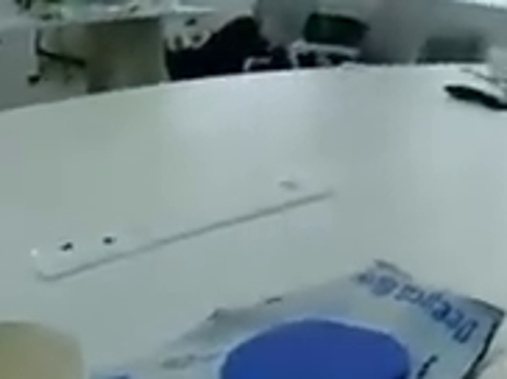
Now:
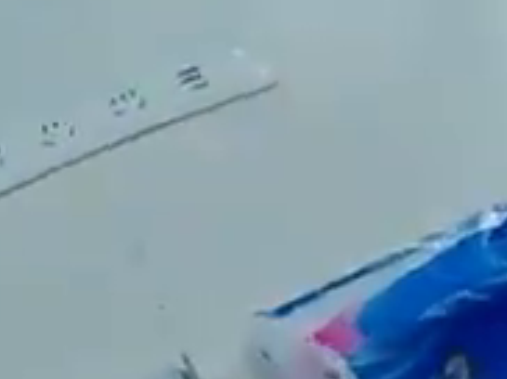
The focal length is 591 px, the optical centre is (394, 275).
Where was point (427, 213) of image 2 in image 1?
[446, 234]
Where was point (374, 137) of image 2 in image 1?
[405, 210]
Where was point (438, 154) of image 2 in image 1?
[441, 215]
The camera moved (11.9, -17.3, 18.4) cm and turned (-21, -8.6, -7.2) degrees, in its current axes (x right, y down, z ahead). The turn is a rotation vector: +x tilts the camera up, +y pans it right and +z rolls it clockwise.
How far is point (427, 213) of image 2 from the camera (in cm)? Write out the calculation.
Match in image 1: (446, 234)
Lens distortion: small
Without the rotation = (446, 234) rotated by (21, 8.6, 7.2) degrees = (568, 10)
Disparity in y = 10 - 213 = -203 px
Pixels from centre = 10 - 275 = -265 px
Depth = (focal length * move down - pixels from centre * move ahead) / disparity = (591 * (-17.3) - (-265) * 18.4) / (-203) = (-10224.3 - (-4876)) / (-203) = -5348.3 / (-203) = 26.3 cm
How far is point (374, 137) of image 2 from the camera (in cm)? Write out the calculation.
Match in image 1: (405, 210)
Lens distortion: small
Without the rotation = (405, 210) rotated by (21, 8.6, 7.2) degrees = (526, -24)
Disparity in y = -24 - 137 = -161 px
Pixels from centre = -24 - 275 = -299 px
Depth = (focal length * move down - pixels from centre * move ahead) / disparity = (591 * (-17.3) - (-299) * 18.4) / (-161) = (-10224.3 - (-5501.6)) / (-161) = -4722.7 / (-161) = 29.3 cm
